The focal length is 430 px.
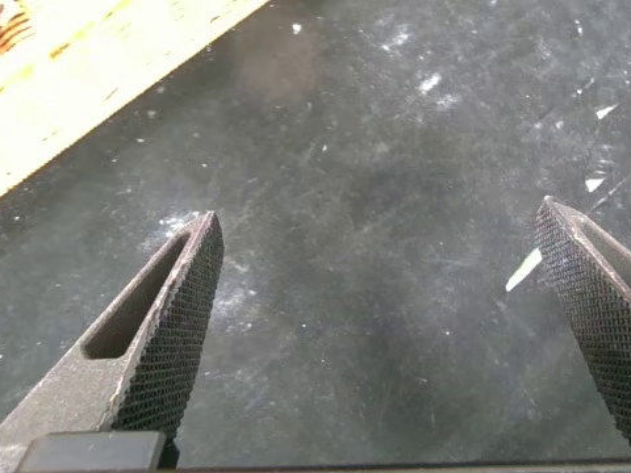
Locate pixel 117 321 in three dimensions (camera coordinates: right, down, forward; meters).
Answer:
(-0.039, 0.017, 0.086)

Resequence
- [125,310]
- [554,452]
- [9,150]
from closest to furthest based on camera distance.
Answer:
[125,310]
[554,452]
[9,150]

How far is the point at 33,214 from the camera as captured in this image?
0.254 m

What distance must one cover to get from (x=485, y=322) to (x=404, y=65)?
0.157 meters

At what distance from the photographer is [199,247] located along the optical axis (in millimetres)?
105

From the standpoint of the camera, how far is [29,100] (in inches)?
8.57

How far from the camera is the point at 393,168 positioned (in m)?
0.240

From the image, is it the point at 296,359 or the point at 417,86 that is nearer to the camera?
the point at 296,359

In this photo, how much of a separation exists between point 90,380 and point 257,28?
24.2cm

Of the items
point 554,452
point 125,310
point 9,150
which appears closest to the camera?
point 125,310

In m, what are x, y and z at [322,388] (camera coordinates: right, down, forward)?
(0.004, 0.079, 0.222)

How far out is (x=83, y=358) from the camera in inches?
3.09

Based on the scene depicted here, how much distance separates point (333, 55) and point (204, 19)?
0.251 ft

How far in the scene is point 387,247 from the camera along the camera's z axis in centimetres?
23.3

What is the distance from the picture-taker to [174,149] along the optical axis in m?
0.255

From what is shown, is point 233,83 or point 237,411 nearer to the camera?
point 237,411

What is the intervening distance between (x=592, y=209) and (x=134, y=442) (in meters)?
0.253

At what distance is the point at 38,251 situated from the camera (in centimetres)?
25.0

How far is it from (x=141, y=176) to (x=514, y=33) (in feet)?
0.790

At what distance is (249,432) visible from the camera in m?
0.222

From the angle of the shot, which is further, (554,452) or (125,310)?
(554,452)

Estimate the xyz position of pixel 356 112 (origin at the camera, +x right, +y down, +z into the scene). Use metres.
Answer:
(0.025, -0.073, 0.248)

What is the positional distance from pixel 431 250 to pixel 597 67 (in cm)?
15.5
